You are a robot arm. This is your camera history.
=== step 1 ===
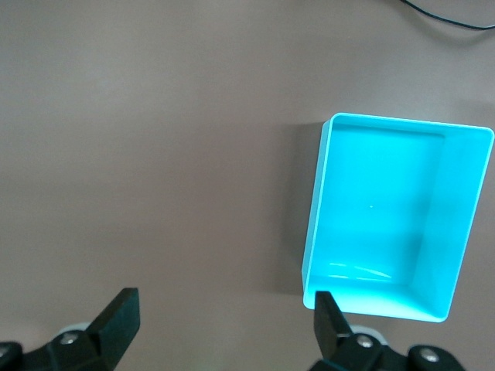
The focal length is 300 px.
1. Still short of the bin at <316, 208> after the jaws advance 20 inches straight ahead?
No.
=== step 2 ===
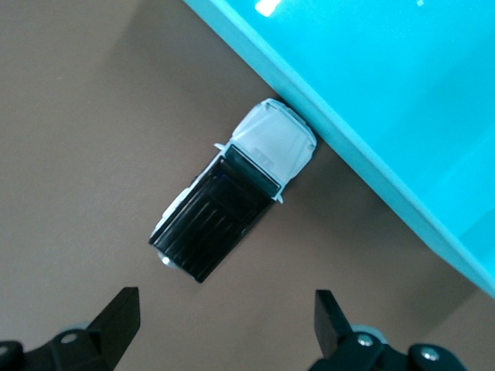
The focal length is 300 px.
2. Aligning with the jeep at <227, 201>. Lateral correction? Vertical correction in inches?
0.1 inches left / 1.9 inches up.
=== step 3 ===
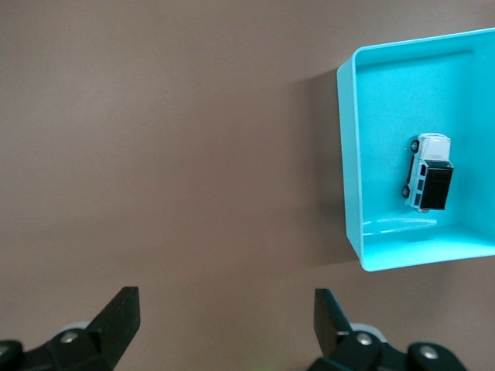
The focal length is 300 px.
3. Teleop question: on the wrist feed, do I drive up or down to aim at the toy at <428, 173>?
Up.
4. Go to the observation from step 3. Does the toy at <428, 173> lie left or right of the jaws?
Right.
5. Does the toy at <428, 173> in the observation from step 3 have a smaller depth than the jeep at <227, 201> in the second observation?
No.
